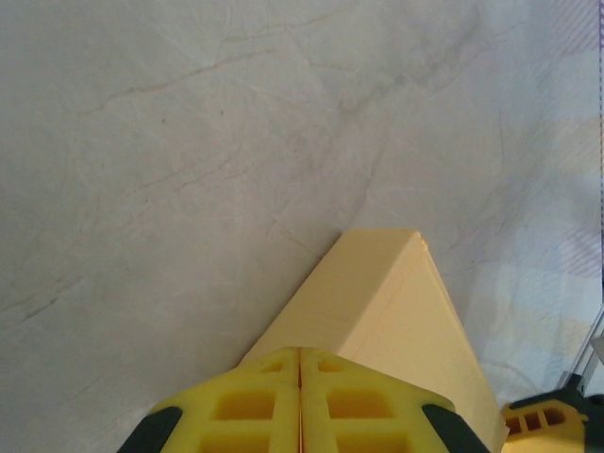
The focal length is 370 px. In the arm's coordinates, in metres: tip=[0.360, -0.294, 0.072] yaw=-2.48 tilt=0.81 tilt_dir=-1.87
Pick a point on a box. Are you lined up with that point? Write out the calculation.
Box: at (377, 293)
Going straight down, the gripper lands at: (205, 325)
Offset right in the image ≈ 0.043 m
Offset up in the image ≈ 0.012 m
Image right, in the arm's axes = (cos(yaw), sin(yaw)) = (cos(-2.48), sin(-2.48)) = (-0.789, -0.614)
Image up, in the arm's axes = (-sin(yaw), cos(yaw)) = (0.614, -0.789)
Move = offset right × image right + offset up × image up = 0.043 × (-0.789, -0.614) + 0.012 × (0.614, -0.789) = (-0.027, -0.036) m
Goal = tip + move = (0.360, -0.294) + (-0.027, -0.036) = (0.333, -0.330) m
Distance to move = √((-0.027)² + (-0.036)²) = 0.045 m
Lined up (within 0.02 m)? 0.045 ≥ 0.02, so no
